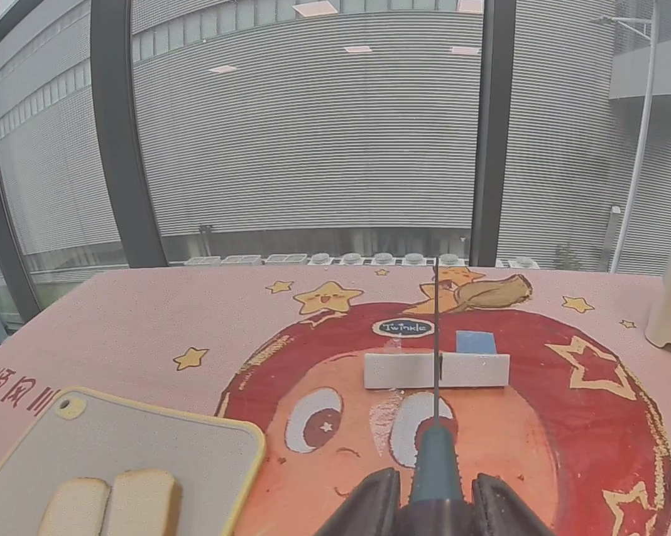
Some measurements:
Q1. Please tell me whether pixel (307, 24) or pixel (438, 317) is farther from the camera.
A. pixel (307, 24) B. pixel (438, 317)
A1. A. pixel (307, 24)

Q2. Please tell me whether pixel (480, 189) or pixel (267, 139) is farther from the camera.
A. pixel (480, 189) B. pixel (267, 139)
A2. B. pixel (267, 139)

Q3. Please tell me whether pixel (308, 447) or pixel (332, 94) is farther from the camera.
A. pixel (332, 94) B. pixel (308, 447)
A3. A. pixel (332, 94)

